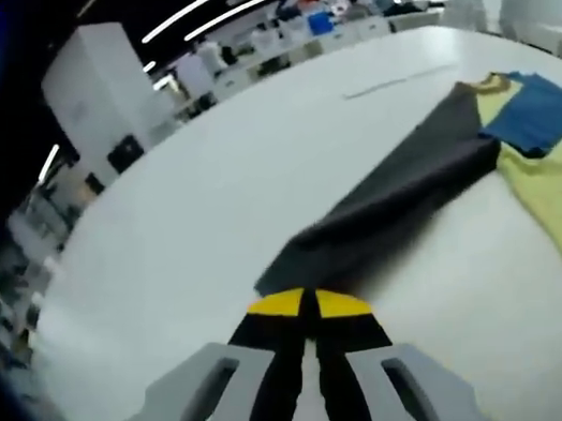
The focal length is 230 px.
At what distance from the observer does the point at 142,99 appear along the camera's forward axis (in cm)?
214.0

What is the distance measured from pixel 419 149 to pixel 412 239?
0.336ft

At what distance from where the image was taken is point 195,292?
21.9cm

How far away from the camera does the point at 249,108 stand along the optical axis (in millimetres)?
603

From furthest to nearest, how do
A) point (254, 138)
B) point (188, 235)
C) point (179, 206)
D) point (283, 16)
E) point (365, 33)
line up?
1. point (283, 16)
2. point (365, 33)
3. point (254, 138)
4. point (179, 206)
5. point (188, 235)

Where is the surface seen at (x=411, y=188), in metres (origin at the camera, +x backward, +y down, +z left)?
(-0.153, -0.016, -0.099)

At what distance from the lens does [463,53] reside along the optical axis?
331 mm

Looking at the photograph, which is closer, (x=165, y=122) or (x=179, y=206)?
(x=179, y=206)

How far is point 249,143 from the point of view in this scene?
0.417 metres

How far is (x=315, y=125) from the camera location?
343 millimetres

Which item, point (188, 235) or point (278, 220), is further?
point (188, 235)

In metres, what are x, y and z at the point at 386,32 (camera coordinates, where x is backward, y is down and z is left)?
(-1.620, -1.827, -1.035)

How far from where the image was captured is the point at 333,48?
1.732 meters

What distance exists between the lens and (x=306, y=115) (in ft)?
1.284

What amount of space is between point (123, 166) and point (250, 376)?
2.568m

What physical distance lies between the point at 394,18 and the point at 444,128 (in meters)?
2.564

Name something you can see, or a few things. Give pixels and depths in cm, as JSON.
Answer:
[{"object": "dark grey sleeve", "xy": [405, 195], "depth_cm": 15.2}]

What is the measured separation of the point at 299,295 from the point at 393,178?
12.9 centimetres
